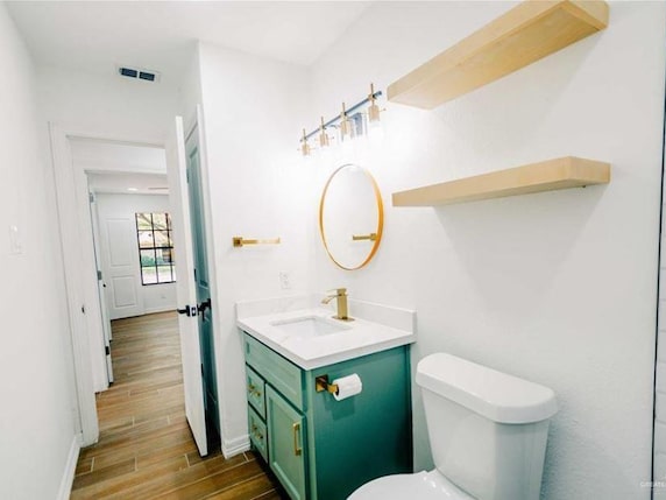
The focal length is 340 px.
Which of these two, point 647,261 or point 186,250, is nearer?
point 647,261

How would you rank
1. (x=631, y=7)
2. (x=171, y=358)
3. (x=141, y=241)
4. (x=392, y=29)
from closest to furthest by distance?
1. (x=631, y=7)
2. (x=392, y=29)
3. (x=171, y=358)
4. (x=141, y=241)

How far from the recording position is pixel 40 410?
1438 mm

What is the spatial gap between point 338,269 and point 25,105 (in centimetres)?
184

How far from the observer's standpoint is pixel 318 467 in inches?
53.2

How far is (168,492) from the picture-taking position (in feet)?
5.78

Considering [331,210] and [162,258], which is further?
[162,258]

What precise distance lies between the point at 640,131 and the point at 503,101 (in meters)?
0.41

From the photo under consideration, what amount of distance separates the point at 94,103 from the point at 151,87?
1.25 ft

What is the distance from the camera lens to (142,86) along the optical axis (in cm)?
239

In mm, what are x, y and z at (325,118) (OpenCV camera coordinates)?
(-46, -809, 2076)

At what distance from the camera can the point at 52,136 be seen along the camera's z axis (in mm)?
2124

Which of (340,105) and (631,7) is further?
(340,105)

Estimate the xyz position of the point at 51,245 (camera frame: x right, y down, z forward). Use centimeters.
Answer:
(-172, -3, 207)

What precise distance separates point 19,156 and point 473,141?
1.94 meters

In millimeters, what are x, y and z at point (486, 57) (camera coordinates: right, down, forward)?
(462, -579, 1016)

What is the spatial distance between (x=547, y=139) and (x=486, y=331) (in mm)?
690

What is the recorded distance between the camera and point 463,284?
1.33 meters

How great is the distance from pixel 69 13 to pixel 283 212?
1431mm

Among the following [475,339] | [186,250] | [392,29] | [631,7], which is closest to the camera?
[631,7]

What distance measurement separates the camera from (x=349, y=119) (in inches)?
68.9

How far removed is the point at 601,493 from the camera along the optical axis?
3.20 ft

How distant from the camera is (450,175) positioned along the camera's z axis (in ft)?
4.48
